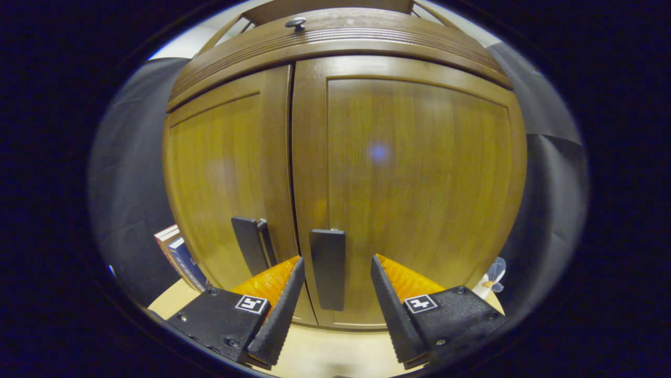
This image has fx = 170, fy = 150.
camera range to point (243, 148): 15.8 cm
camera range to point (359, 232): 16.4 cm
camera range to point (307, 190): 15.9 cm
